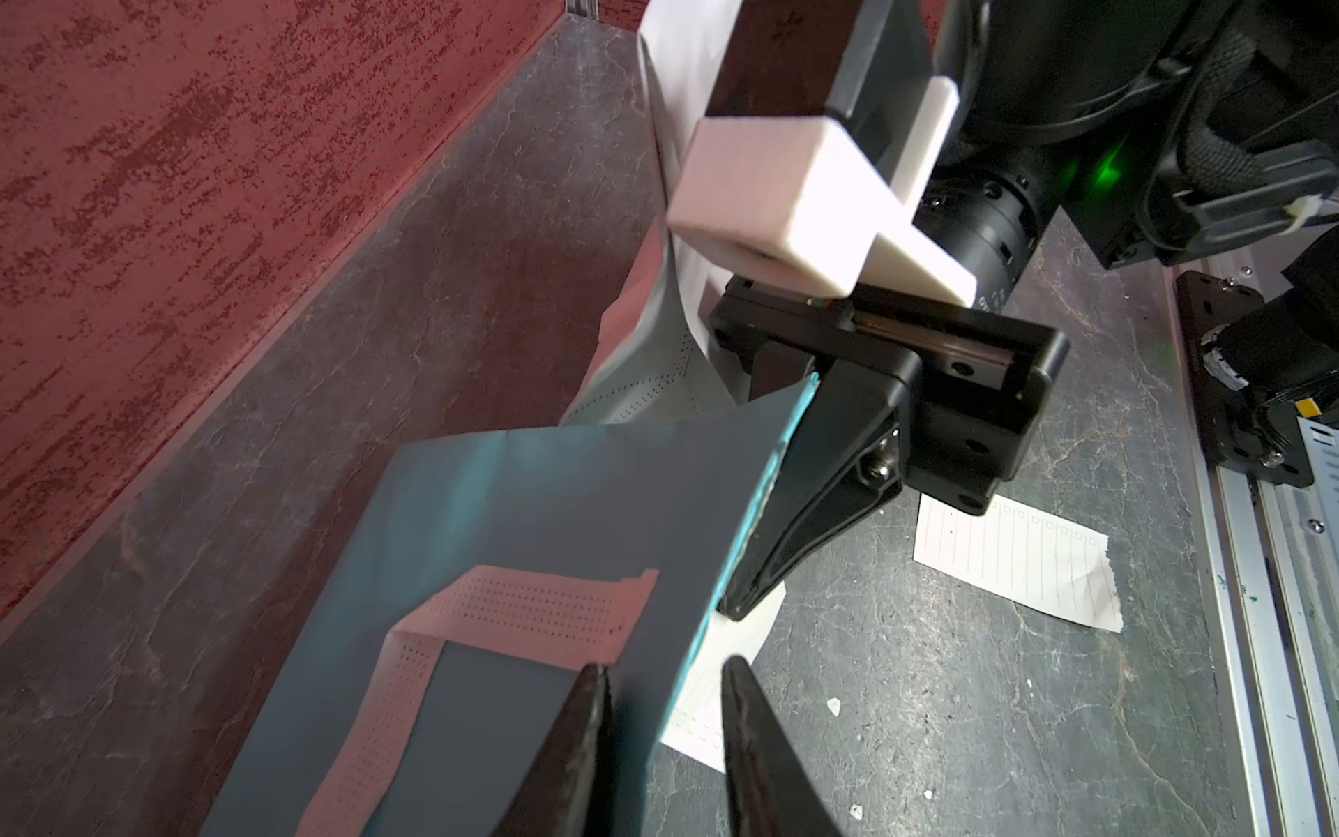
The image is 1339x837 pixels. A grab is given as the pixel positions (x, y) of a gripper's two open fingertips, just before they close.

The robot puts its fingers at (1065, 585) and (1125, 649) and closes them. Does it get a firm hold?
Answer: Yes

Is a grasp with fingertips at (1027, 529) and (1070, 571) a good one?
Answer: No

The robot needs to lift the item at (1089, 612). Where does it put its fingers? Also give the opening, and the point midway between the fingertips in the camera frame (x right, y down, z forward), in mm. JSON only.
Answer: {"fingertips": [[1063, 572], [1140, 645]], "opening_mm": 56, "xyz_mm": [296, 122, 318]}

